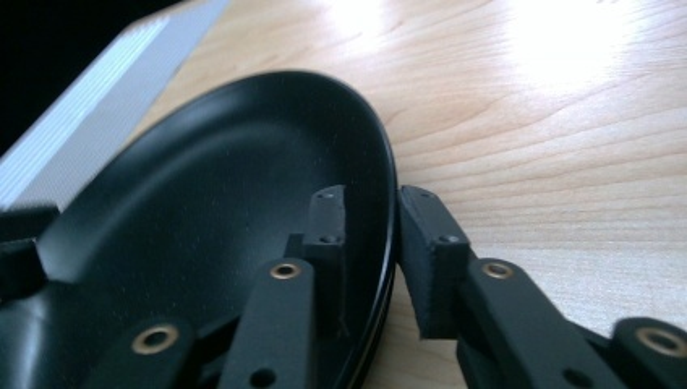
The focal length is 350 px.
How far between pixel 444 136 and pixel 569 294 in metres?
0.092

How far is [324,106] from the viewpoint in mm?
173

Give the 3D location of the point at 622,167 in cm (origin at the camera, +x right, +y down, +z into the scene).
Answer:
(10.7, -1.0, 13.4)

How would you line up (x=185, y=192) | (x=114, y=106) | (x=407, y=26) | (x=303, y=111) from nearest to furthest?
1. (x=303, y=111)
2. (x=185, y=192)
3. (x=407, y=26)
4. (x=114, y=106)

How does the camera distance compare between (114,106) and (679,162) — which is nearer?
(679,162)

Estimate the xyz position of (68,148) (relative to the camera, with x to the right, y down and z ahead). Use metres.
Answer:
(-0.328, -0.055, 0.418)

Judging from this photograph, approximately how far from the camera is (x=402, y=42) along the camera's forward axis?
24.4cm

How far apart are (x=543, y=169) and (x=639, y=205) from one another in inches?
1.36

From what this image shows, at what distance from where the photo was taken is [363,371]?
0.086 meters

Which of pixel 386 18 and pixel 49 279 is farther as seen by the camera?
pixel 386 18

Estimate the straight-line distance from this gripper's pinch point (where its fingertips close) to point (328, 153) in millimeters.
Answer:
64

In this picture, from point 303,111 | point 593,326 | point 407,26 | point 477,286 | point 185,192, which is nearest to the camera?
point 477,286

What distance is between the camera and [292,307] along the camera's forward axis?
60 mm

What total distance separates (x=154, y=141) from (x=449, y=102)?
0.594 feet

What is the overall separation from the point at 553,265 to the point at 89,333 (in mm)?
218

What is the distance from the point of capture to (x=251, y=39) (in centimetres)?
36.6

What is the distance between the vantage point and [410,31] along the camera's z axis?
0.815 ft

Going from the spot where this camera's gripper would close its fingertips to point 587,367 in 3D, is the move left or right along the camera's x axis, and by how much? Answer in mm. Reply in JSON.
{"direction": "right", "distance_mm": 24}

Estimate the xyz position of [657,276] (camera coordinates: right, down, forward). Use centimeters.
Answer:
(10.0, 2.6, 11.1)

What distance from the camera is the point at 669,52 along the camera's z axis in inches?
6.04

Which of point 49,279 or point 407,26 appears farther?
point 407,26

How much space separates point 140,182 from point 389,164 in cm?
18.0

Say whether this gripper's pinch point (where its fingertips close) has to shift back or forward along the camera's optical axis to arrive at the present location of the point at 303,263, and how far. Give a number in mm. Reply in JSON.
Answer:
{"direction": "back", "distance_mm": 41}

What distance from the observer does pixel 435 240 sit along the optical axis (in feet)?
0.235

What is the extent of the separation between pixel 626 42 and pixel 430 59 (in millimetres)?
98

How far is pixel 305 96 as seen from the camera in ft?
0.601

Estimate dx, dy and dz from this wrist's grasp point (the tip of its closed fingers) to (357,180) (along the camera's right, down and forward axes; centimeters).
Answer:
(-0.3, -1.2, 2.8)
